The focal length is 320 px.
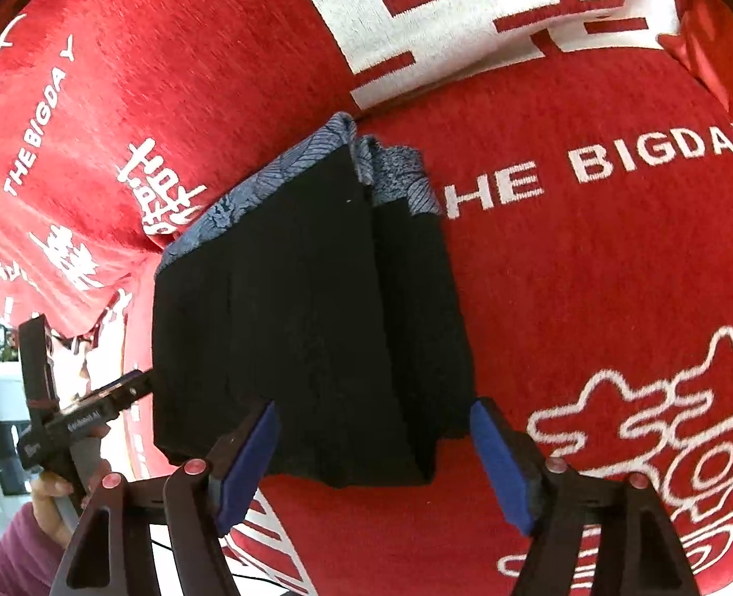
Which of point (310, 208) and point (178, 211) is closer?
point (310, 208)

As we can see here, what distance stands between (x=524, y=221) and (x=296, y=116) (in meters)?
0.194

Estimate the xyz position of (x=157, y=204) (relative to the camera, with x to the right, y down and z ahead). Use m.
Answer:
(-0.272, -0.126, 0.332)

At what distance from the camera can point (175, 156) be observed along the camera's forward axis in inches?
10.25

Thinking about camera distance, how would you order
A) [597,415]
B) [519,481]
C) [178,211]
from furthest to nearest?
[178,211] → [597,415] → [519,481]

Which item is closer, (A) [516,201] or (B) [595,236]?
(B) [595,236]

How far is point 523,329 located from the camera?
15.0 centimetres

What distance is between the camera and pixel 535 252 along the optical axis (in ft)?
0.505

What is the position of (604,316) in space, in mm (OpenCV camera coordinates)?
(122, 7, 127)

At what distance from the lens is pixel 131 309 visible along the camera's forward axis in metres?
0.513

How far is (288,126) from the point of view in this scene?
234 mm

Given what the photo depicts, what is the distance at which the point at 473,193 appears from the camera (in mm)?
181

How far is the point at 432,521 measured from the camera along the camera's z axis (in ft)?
0.502

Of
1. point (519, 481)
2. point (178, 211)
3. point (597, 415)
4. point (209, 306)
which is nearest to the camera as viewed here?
point (519, 481)

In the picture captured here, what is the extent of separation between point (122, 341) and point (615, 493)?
73.0 centimetres

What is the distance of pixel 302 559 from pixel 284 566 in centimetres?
4.1

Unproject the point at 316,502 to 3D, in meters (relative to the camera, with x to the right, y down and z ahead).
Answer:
(-0.040, 0.154, 0.199)

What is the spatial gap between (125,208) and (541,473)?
1.731 ft

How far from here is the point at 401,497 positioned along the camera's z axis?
0.168m

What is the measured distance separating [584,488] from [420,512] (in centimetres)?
13.4

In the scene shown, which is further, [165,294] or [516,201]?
[165,294]

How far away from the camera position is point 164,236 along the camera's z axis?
0.392m

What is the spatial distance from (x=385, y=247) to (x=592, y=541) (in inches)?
7.96
